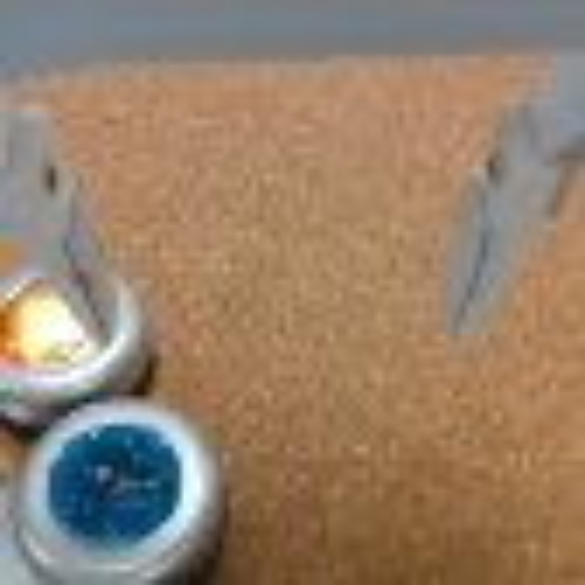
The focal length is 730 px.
Report the depth value at the matching blue button at (114, 484). Use a full sentence.
Answer:
Seen from the camera, the matching blue button at (114, 484) lies at a depth of 23.7 centimetres.
Of the surface at (100, 477) and the surface at (135, 309), which sits deeper in the scene? Use a full sentence.
Answer:
In this photo, of the surface at (100, 477) and the surface at (135, 309), the more distant one is the surface at (135, 309).
Depth comparison between the red button at (59, 330) and the surface at (442, 149): which is farther? Use a full sentence.
Answer:
Between the red button at (59, 330) and the surface at (442, 149), the greater distance from the camera belongs to the surface at (442, 149).
what depth is the surface at (393, 497) at
Use a full sentence.
Answer:
The distance between the lens and the surface at (393, 497) is 28.2 centimetres.
Please determine how far apart the surface at (100, 477) and the red button at (59, 330) are. Use a full sentence.
Answer:
The red button at (59, 330) lies at a distance from the surface at (100, 477) of about 6.6 centimetres.
Distance from camera: which is greater, the surface at (560, 553) or the surface at (449, 142)? Use a full sentence.
Answer:
Comparing how far the surface at (560, 553) and the surface at (449, 142) are from the camera, the farther is the surface at (449, 142).
What distance separates the surface at (38, 456) from the camera? Use a full sentence.
Answer:
The picture puts the surface at (38, 456) at a depth of 24.8 centimetres.
